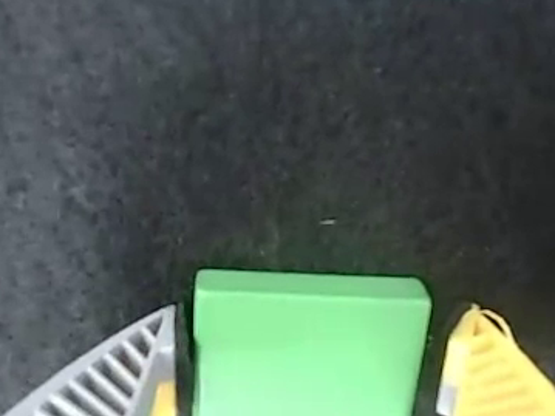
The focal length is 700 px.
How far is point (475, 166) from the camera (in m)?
0.098
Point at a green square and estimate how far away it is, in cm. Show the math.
Pixel: (306, 375)
Opposite edges: (195, 373), (417, 381)
Size in the image = √((417 − 195)² + (381 − 373)²) = 222 px
Physical size ≈ 3.3 cm
Distance = focal length × physical size ÷ size in the image = 700 × 3.3 ÷ 222 = 10.4 cm
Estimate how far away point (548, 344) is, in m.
0.109
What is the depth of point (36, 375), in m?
0.116
